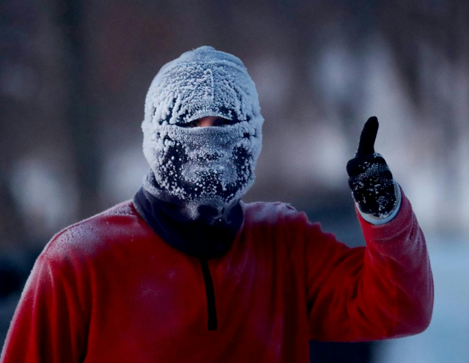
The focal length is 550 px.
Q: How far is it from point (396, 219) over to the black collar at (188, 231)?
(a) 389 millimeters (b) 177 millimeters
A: (a) 389 millimeters
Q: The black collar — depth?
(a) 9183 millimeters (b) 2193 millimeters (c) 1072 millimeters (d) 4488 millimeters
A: (c) 1072 millimeters
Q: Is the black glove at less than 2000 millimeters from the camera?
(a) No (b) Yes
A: (b) Yes
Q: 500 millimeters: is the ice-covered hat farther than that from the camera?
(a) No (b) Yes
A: (b) Yes
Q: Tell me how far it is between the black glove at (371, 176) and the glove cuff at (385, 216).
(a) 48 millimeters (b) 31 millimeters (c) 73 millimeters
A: (c) 73 millimeters
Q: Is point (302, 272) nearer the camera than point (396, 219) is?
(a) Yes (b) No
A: (b) No
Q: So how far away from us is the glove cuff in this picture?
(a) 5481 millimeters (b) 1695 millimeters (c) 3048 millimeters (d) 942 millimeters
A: (d) 942 millimeters
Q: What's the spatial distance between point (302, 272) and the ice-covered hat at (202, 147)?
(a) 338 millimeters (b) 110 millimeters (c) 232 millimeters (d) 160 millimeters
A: (a) 338 millimeters
